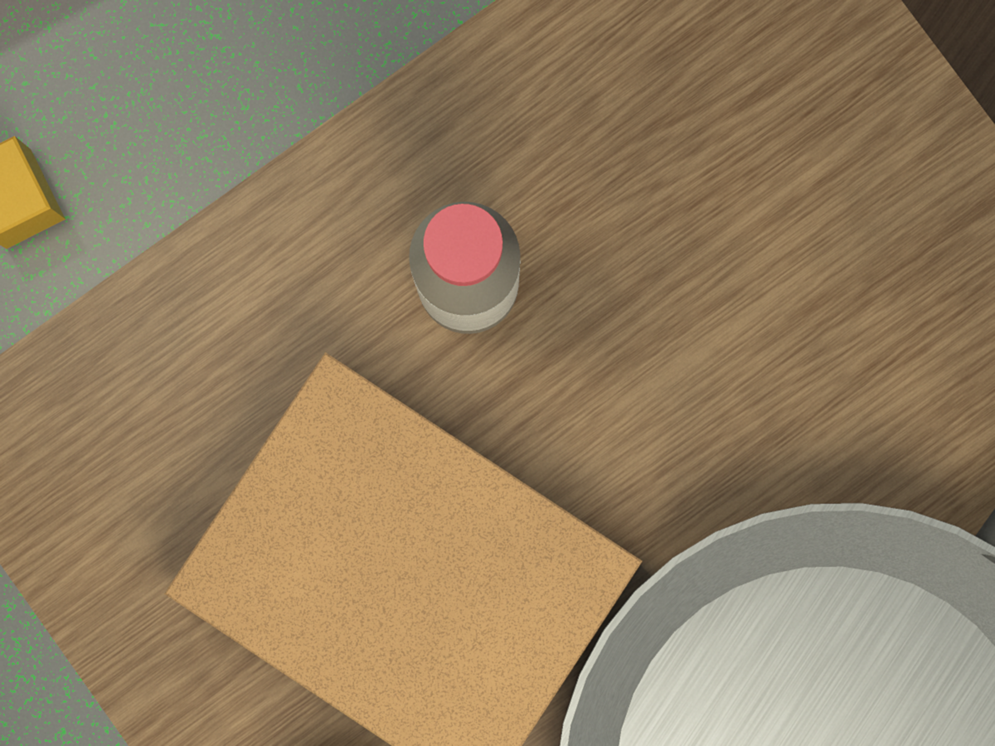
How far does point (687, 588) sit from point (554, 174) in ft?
0.631

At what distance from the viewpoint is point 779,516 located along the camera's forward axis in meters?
0.910

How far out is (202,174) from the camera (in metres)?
0.967

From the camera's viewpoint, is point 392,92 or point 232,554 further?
point 392,92

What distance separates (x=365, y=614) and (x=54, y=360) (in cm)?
18.4

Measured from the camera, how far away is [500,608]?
90.9cm

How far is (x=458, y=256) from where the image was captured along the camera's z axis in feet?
2.719

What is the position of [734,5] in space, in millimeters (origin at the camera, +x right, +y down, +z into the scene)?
(106, -164, 972)

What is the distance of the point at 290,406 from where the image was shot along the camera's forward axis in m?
0.916

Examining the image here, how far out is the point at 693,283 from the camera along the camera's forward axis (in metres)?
0.963

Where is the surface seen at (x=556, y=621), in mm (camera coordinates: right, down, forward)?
(25, 104, 909)

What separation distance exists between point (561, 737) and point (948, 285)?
0.263 meters

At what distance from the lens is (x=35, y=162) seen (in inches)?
37.72

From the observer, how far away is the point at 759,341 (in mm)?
961

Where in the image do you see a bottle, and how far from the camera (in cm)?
(466, 266), 82.8 cm

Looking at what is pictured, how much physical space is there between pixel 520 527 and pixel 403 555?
1.98 inches
